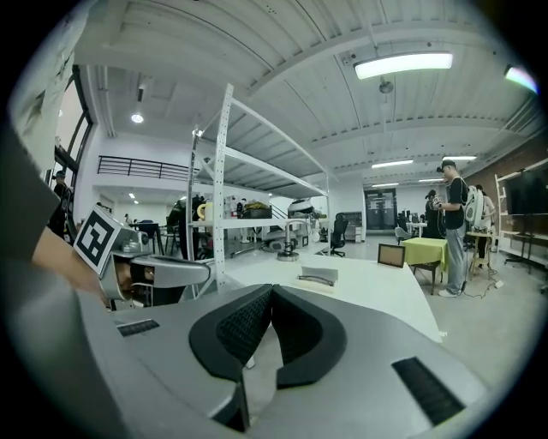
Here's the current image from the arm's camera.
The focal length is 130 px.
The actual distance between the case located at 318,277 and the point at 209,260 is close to 0.918 meters.
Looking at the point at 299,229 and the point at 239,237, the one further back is the point at 239,237.
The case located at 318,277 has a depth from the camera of 0.464 meters.
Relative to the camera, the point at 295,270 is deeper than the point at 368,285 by 0.227 meters.
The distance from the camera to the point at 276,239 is 1.428 meters.
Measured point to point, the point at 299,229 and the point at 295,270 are 1.110 meters apart.
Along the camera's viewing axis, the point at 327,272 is 0.464 meters out.
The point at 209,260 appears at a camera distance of 1.009 meters.
